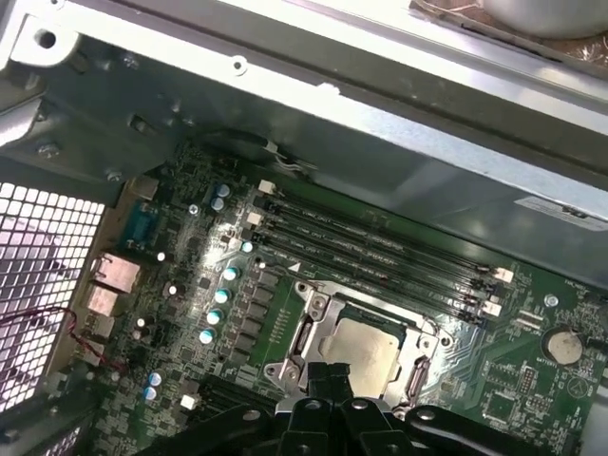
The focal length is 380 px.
> What's the distance to the cpu near x=366, y=347 from the camera position?
It's roughly 225 millimeters from the lens.
> Identify the one closer to the camera: the spot at x=447, y=62 or the cover near x=306, y=332.
I'd say the cover near x=306, y=332.
> How far are the cpu near x=366, y=347 and the spot at x=447, y=62 from each other?
About 204 millimeters, straight-line.
> How much distance separates the camera from the spot at x=577, y=361?
Approximately 228 millimeters.
> How far into the scene is the spot at x=40, y=336, counting from the camera?
The spot at x=40, y=336 sits about 191 millimeters away.
